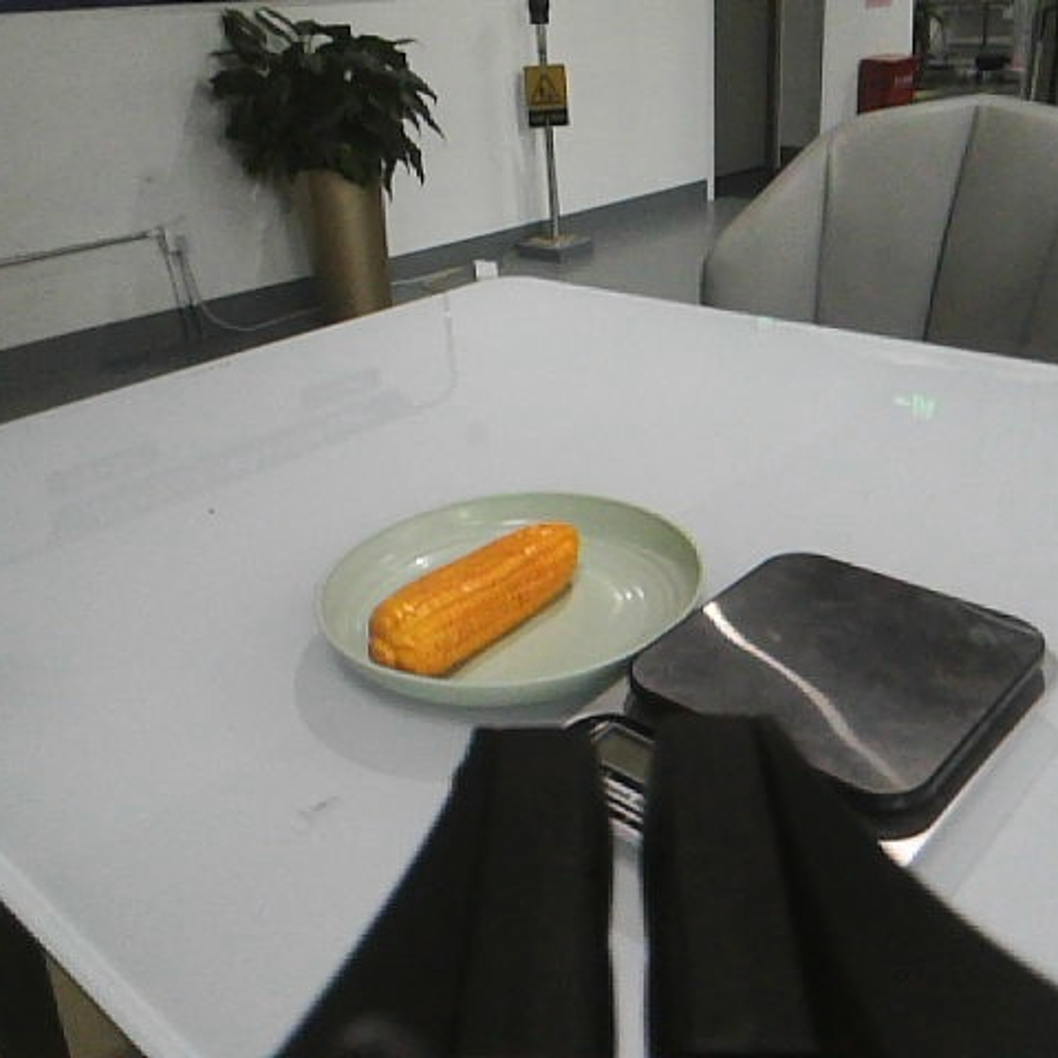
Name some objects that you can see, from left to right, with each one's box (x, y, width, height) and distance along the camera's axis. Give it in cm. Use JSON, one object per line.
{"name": "light green plate", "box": [317, 494, 386, 214], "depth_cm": 58.6}
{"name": "yellow corn cob", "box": [368, 522, 212, 155], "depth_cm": 50.2}
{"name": "black rectangular box", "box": [630, 553, 415, 285], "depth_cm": 43.6}

